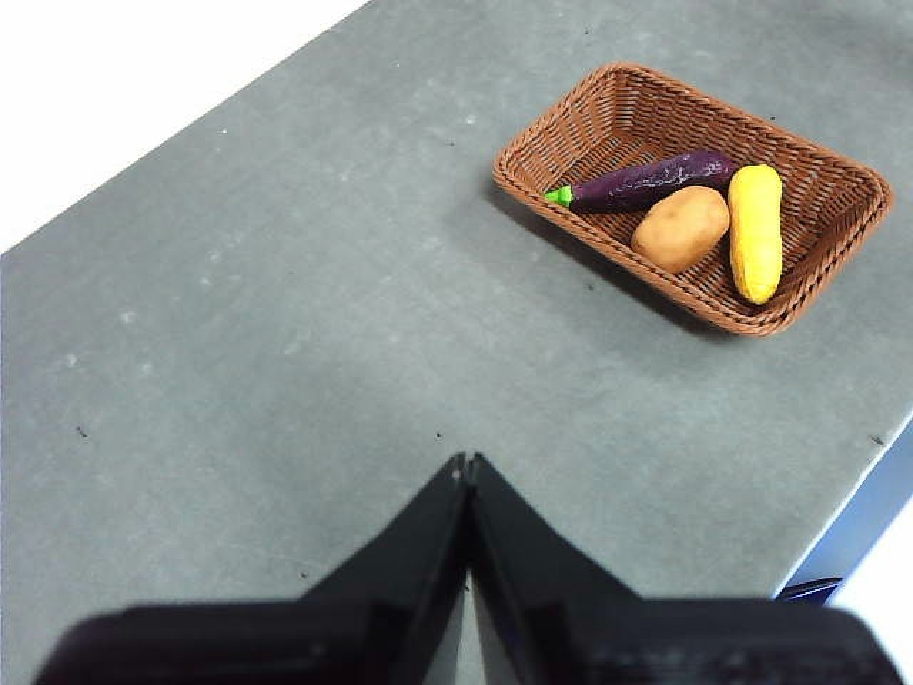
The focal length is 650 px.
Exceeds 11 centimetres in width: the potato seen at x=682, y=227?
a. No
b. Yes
a
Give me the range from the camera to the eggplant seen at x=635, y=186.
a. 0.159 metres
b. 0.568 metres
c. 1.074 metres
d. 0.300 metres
b
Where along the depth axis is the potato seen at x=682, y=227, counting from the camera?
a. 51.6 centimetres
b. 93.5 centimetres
a
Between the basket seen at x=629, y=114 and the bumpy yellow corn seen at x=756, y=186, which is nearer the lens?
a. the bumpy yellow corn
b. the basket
a
